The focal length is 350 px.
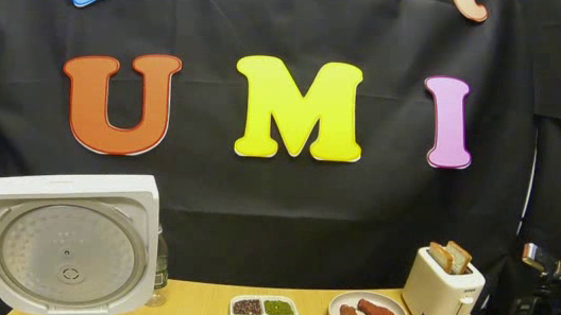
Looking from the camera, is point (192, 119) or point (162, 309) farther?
point (192, 119)

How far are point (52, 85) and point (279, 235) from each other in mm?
743

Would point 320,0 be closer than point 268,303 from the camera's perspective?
No

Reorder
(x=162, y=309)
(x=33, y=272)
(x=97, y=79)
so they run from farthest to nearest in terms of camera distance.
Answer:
(x=97, y=79), (x=162, y=309), (x=33, y=272)

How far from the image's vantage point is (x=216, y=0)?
0.782 m

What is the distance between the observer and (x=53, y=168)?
0.725 m

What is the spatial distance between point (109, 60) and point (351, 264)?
2.932ft

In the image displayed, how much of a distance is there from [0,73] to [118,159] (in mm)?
450

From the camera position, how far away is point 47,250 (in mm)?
307

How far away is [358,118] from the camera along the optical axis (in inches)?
33.97

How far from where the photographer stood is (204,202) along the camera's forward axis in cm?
81.1

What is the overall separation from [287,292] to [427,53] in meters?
0.806

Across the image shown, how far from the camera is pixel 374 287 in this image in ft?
2.988

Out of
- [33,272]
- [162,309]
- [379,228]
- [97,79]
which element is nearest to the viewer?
[33,272]

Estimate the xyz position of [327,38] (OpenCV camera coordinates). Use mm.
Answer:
(140, -344, 831)

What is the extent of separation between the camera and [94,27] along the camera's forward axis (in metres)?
0.723

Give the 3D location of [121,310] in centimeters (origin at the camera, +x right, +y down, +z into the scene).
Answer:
(-20.3, 23.9, 37.9)

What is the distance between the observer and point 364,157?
2.886ft

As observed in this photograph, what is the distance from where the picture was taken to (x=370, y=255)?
91.2cm

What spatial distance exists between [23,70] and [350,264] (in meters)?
1.083

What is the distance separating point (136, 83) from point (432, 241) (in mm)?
943

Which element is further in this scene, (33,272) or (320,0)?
(320,0)

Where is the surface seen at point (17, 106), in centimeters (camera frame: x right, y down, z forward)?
(-67.2, -17.2, 68.4)
